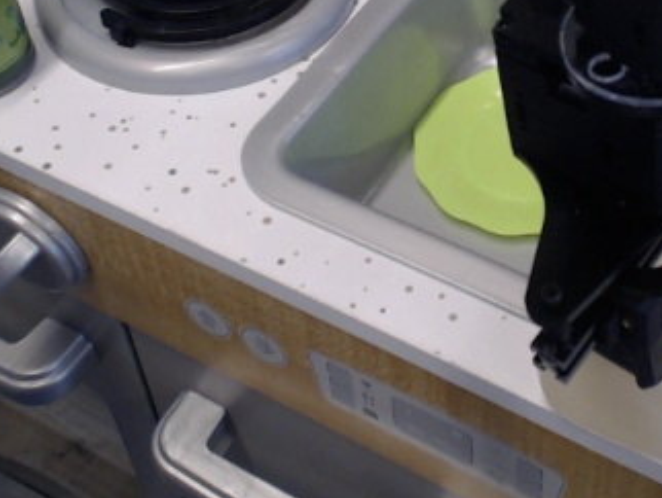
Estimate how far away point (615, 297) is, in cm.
29.7
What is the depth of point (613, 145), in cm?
28.6
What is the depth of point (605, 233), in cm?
29.3
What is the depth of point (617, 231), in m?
0.293
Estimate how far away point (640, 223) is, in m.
0.294
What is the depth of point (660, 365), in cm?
32.6
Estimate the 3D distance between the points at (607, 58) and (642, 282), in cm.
6.3
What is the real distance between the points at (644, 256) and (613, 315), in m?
0.017
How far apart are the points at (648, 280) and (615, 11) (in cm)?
7.7
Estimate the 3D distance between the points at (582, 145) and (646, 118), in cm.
2.7
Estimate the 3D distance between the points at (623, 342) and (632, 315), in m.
0.016
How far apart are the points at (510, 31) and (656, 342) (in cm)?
9.0
